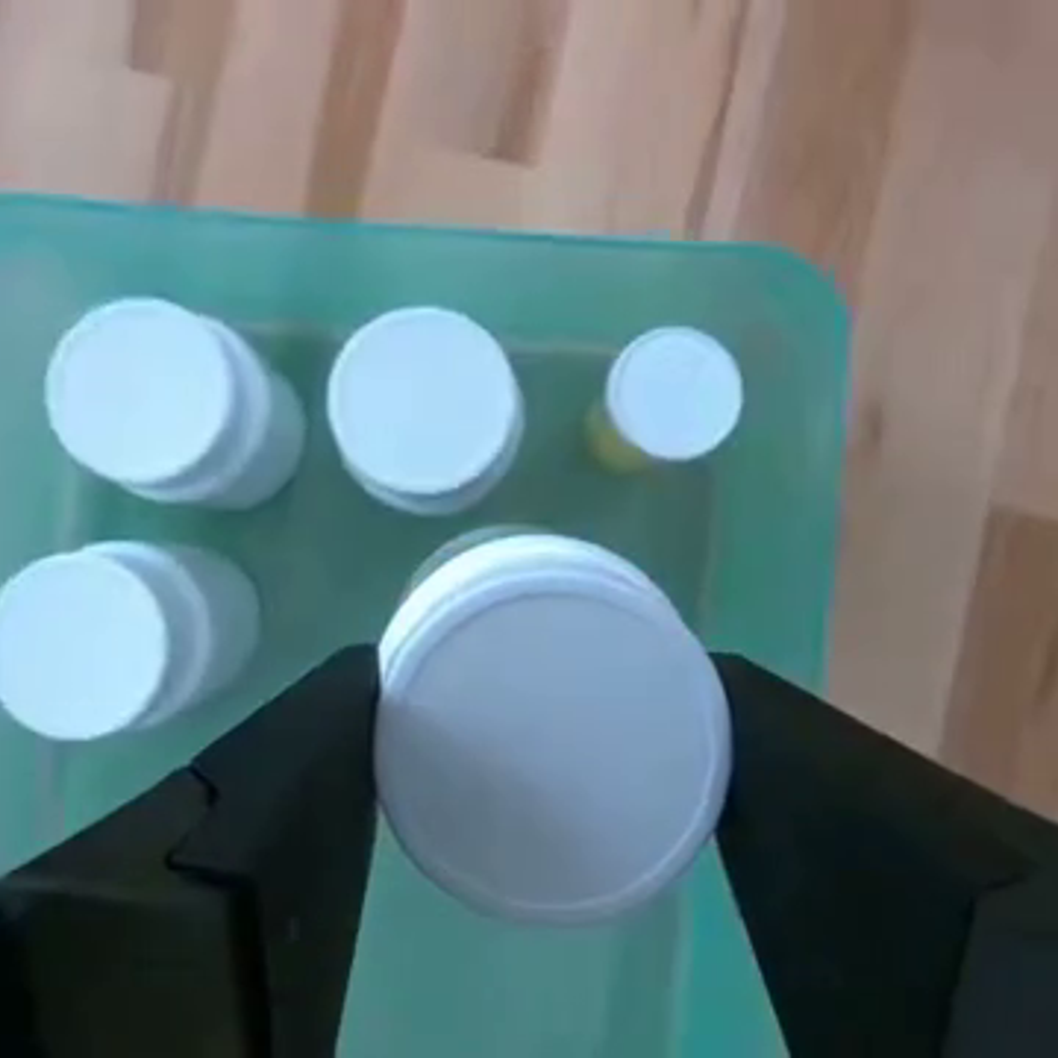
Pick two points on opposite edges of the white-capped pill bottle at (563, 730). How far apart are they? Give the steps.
True size ≈ 3.5 cm
Opposite edges: (377, 730), (730, 730)
Size in pixels = 730 − 377 = 353 px
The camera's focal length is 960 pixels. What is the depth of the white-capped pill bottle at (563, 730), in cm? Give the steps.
Depth = focal length × true size ÷ size in pixels = 960 × 3.5 ÷ 353 = 9.5 cm
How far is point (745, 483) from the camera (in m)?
0.25
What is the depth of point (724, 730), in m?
0.09
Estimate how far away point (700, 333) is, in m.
0.19
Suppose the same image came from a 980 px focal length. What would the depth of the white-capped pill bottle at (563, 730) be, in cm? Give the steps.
Depth = focal length × true size ÷ size in pixels = 980 × 3.5 ÷ 353 = 9.7 cm
